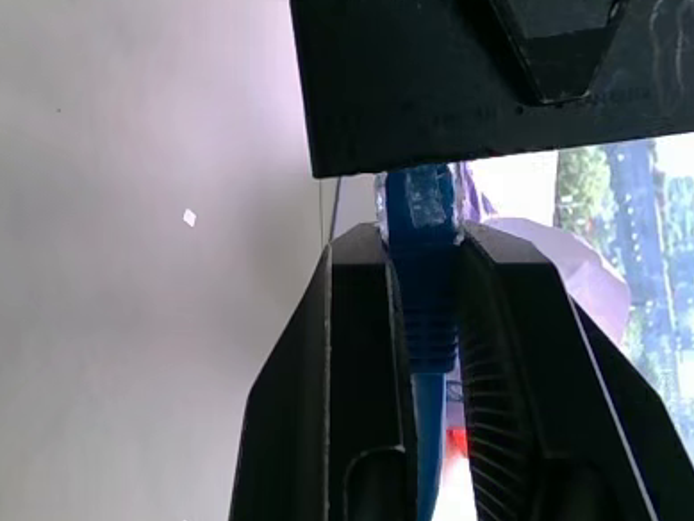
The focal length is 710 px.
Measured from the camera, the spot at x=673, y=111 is 81 mm away.
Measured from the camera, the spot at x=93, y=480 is 186 mm away.
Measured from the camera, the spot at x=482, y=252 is 79 mm away.
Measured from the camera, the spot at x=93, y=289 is 177 mm away.
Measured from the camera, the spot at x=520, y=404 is 67 mm away.
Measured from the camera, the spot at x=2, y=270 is 153 mm away.
